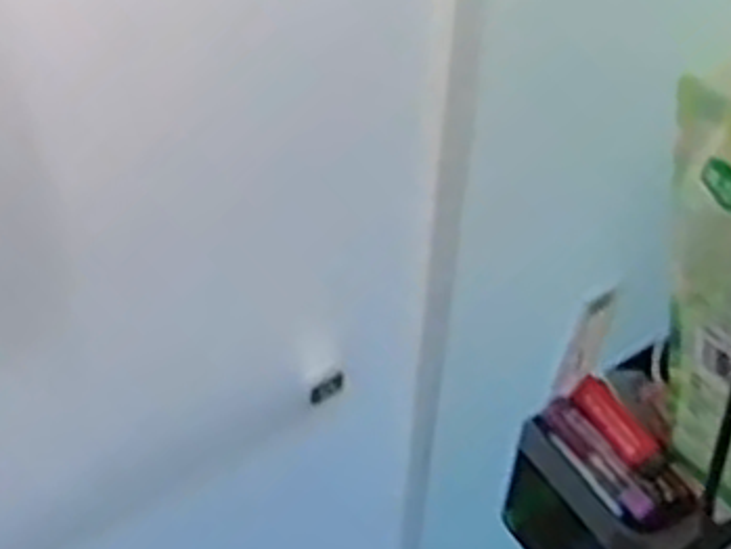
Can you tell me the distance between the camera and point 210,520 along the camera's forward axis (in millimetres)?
1452

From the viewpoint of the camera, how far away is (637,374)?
32.41 inches

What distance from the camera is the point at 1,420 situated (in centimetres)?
137.7

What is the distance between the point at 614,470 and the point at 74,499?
2.631ft

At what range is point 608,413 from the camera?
2.601 ft

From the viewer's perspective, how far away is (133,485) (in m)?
1.43

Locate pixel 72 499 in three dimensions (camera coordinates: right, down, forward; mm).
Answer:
(-322, 248, 1417)

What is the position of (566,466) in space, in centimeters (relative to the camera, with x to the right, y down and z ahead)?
(12.2, 11.7, 79.8)

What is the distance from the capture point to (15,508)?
139.7cm

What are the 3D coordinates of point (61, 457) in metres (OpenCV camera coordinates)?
(-0.330, 0.199, 1.402)

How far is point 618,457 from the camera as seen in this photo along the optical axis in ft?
2.56

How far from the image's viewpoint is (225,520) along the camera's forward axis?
4.771ft

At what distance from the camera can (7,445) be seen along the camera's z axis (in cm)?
138.3
